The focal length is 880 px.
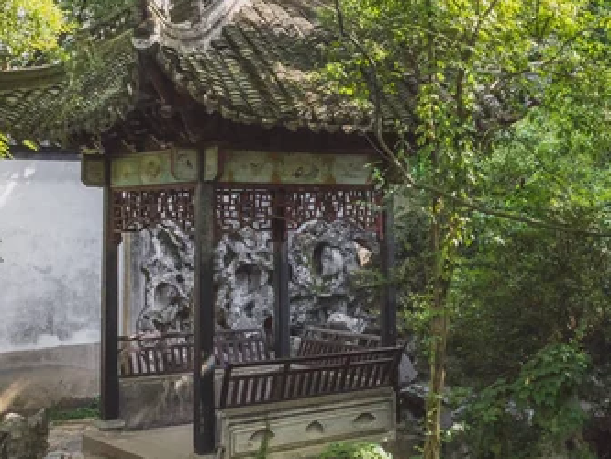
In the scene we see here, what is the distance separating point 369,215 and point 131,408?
279 centimetres

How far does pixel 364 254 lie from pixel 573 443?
7.89 m

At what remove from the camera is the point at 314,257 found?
551 inches

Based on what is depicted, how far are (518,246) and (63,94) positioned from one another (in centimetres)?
405

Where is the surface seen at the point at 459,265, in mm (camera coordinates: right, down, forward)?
(1219, 283, 6926)

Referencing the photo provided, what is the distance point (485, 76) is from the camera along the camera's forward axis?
19.0 feet

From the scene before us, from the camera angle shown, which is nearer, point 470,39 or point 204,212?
point 470,39

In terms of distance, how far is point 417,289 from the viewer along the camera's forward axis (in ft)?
39.9

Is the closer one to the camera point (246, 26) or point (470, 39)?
point (470, 39)

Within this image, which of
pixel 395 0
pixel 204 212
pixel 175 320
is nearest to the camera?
pixel 395 0

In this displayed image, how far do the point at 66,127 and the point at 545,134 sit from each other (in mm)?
4174

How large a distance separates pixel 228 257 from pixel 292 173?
6353 mm

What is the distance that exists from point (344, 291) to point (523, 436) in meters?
7.16

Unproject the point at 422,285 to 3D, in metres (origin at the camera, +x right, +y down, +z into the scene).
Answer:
(1.62, 0.77, 12.09)

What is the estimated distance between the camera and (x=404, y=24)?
18.4 ft

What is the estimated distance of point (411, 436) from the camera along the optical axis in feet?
24.4

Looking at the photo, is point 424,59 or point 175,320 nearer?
point 424,59

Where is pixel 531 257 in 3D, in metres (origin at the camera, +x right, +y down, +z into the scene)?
(1.82, 0.23, 7.01)

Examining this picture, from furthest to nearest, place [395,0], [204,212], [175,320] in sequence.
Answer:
[175,320] > [204,212] > [395,0]

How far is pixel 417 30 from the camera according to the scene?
5.47m

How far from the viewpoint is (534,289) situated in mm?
7100

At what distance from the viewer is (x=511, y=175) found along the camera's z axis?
23.5 feet

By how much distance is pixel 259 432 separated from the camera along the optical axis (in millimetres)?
6648
